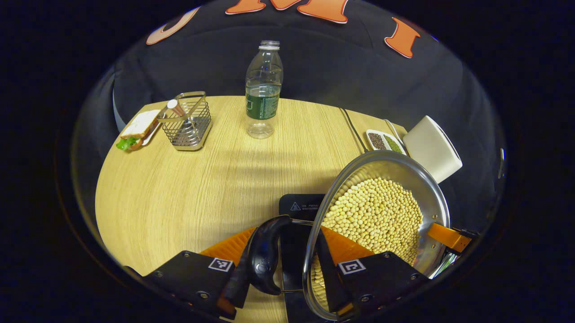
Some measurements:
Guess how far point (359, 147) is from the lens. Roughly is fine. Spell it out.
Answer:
thirty-three centimetres
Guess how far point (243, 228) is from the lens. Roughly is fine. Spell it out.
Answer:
eighteen centimetres
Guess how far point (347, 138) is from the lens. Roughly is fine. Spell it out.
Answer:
thirty-four centimetres
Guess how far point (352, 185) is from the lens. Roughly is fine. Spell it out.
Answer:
nineteen centimetres
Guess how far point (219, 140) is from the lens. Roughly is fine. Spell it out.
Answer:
twenty-eight centimetres
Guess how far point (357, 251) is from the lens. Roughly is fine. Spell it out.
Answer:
eight centimetres
